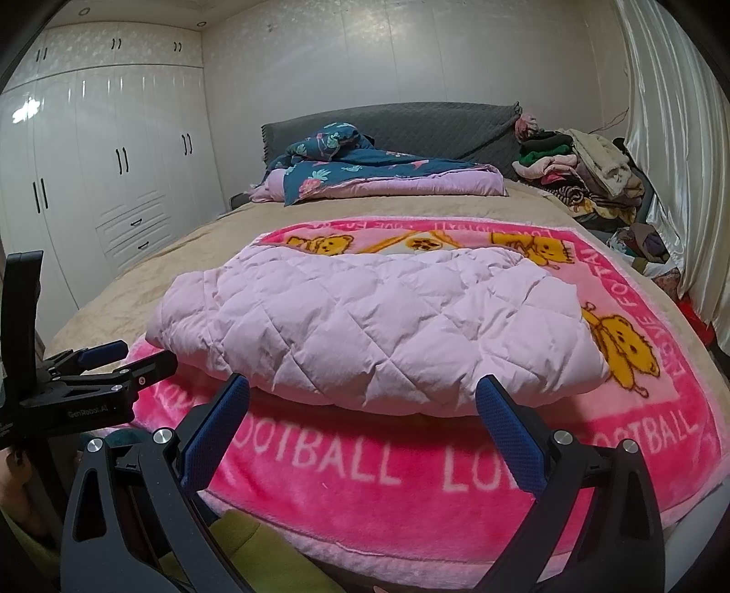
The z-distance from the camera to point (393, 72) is 5.8 feet.
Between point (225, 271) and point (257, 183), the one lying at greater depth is point (257, 183).
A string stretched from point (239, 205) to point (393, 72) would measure 5.8 feet.
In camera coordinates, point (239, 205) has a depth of 7.4 feet.
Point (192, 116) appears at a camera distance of 6.5 feet.
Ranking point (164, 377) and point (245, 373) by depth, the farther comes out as point (245, 373).
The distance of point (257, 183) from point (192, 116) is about 3.6 feet.
